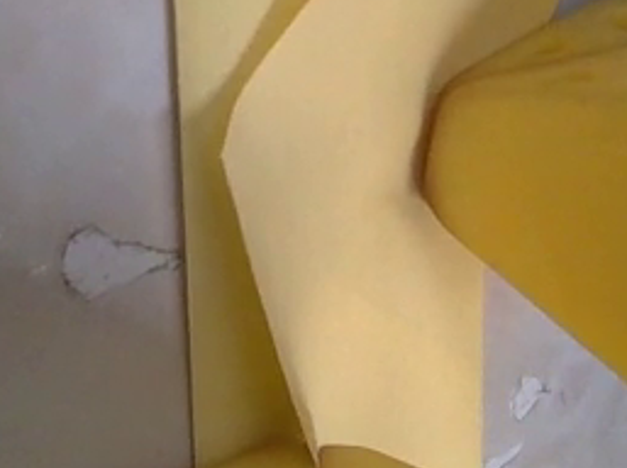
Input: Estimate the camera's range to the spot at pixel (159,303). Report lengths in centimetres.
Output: Approximately 8.1cm
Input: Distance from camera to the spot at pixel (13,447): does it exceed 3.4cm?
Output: Yes
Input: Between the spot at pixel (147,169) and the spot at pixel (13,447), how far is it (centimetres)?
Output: Approximately 2.3cm
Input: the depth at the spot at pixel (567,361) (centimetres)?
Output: Approximately 14.9cm
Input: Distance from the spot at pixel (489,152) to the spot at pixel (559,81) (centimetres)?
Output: Approximately 1.0cm
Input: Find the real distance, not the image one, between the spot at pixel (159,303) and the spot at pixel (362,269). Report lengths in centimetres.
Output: Approximately 2.6cm
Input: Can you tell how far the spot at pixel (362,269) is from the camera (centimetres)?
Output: Approximately 10.0cm
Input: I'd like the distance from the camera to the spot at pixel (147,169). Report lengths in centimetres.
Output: Approximately 7.7cm
